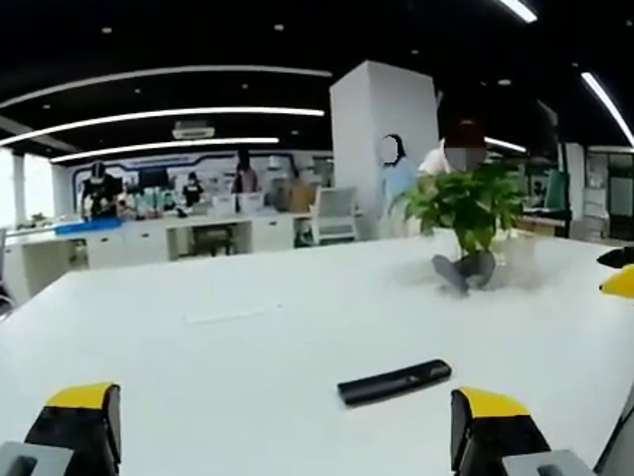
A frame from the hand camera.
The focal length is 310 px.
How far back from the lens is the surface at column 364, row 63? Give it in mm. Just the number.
2987
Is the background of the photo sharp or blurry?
The background looks somewhat blurry and lacks fine detail.
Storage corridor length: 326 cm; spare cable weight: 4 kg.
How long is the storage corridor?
The storage corridor is 326 cm long.
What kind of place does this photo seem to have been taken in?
It seems to be a large open indoor workspace, such as an office or lab.
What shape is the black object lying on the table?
Long, narrow bar
